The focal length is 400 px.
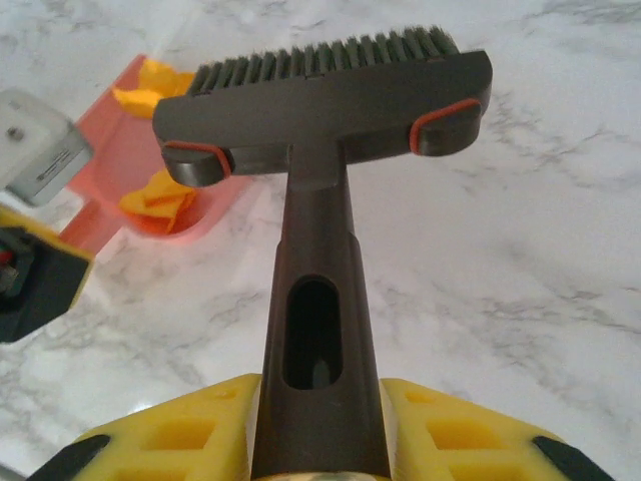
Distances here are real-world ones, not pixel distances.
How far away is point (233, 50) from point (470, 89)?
0.241 metres

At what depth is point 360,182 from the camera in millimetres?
285

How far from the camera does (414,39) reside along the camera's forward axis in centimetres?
17.9

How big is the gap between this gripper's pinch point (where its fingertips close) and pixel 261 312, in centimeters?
18.8

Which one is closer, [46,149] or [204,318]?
[46,149]

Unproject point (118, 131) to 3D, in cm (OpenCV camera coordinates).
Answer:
(-16.7, -9.3, 32.4)

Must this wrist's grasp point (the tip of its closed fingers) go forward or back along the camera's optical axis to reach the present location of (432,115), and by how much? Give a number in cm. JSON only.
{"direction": "forward", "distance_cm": 4.9}

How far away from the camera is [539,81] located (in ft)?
0.921

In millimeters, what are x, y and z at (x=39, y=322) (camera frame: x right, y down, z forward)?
(-157, 44, 219)

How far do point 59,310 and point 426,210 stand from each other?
23.9 centimetres

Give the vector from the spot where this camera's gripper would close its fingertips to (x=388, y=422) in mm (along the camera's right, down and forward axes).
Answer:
(12, -2, -18)

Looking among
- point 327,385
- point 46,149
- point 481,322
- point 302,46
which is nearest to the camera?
point 327,385

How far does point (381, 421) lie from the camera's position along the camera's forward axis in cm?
7.5

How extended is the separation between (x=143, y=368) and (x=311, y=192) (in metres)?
0.227

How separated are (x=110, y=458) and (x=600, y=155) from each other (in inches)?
12.41

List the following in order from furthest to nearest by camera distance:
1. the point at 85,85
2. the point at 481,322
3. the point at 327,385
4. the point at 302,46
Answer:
the point at 85,85, the point at 302,46, the point at 481,322, the point at 327,385

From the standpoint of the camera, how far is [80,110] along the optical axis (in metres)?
0.336

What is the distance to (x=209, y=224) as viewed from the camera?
0.960 feet

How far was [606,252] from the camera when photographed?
25.1 centimetres

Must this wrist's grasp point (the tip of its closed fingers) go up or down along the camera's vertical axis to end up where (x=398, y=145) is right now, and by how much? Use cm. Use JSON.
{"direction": "up", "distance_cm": 7.3}

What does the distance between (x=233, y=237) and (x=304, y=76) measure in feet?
0.488

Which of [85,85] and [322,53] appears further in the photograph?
[85,85]

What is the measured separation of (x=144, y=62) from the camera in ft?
1.047

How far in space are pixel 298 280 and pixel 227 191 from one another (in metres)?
0.213

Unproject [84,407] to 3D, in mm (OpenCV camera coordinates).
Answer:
(-170, 118, 282)

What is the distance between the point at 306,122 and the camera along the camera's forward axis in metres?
0.151
